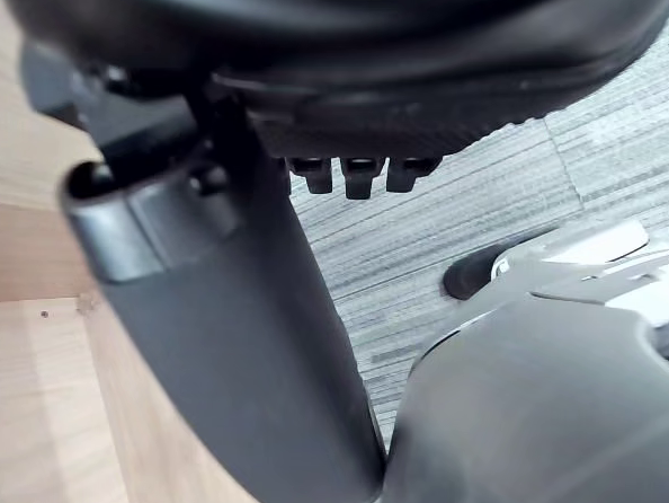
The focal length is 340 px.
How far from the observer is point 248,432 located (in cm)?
5.9

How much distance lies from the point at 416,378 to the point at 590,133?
586 millimetres

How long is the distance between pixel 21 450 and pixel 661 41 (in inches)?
46.04

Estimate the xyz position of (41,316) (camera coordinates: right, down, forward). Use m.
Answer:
(-0.538, 0.119, 0.618)

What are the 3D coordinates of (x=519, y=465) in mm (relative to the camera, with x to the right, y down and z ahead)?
(50, 58, 92)

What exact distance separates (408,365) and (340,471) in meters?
0.549

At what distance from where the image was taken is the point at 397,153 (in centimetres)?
7.3

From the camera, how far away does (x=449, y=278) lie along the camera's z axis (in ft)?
1.821

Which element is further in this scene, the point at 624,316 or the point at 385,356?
the point at 385,356

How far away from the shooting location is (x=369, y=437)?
75 millimetres

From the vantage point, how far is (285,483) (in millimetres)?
66

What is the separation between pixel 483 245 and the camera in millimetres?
549

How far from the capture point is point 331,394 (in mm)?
63

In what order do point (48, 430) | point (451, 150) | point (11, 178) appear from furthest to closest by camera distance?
point (48, 430) > point (11, 178) > point (451, 150)

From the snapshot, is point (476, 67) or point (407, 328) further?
point (407, 328)

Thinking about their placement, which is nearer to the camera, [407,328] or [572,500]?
[572,500]

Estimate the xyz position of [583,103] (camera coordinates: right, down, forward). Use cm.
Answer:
(37.6, -22.3, 51.2)

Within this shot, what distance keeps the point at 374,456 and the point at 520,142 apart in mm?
585

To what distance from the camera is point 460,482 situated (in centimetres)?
9.9

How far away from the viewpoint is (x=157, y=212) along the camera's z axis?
4.2 centimetres

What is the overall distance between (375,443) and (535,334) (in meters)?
0.086

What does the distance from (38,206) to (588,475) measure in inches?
19.07

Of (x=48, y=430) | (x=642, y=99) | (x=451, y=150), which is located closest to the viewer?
(x=451, y=150)
